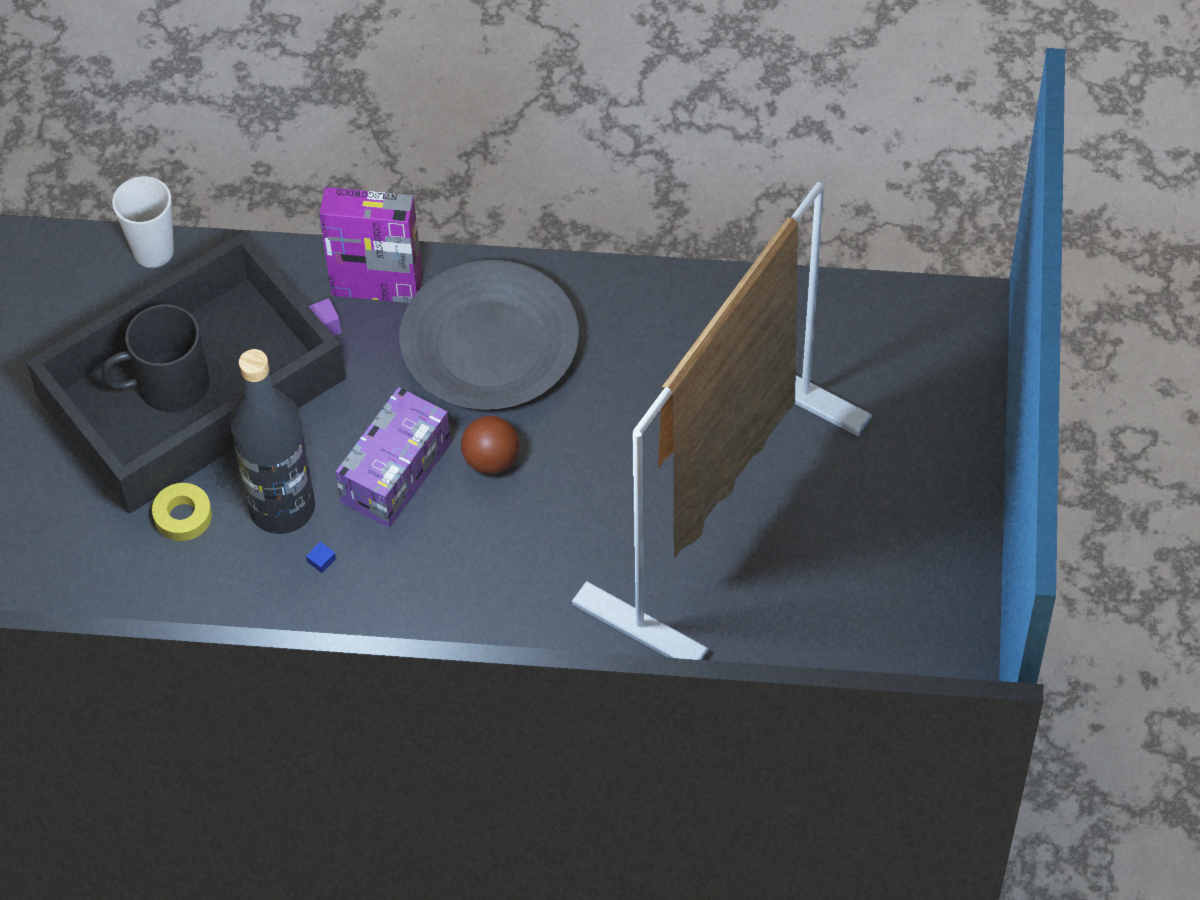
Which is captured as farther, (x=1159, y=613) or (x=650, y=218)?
(x=650, y=218)

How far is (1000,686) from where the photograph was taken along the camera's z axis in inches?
125.31

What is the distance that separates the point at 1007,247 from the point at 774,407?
1.39 meters

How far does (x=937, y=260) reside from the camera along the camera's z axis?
15.927 feet

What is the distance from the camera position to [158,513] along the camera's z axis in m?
3.64

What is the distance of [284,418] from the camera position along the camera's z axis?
136.92 inches

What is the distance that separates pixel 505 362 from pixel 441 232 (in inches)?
46.13

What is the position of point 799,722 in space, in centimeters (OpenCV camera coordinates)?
(20.2, 27.6, 325.8)

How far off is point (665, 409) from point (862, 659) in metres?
0.43

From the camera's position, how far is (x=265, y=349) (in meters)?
3.77

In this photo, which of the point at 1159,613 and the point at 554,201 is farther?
the point at 554,201

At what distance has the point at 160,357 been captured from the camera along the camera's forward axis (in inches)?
148.14

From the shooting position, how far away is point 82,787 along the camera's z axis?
3.55 metres

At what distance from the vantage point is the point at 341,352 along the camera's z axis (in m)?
3.70

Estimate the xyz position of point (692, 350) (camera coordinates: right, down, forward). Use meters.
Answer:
(0.094, -0.101, 3.260)

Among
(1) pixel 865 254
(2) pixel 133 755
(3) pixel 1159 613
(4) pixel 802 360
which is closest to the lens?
(2) pixel 133 755

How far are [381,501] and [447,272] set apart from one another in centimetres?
33.9

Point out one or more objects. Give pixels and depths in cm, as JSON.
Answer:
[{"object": "box", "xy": [371, 244], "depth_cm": 371.0}]
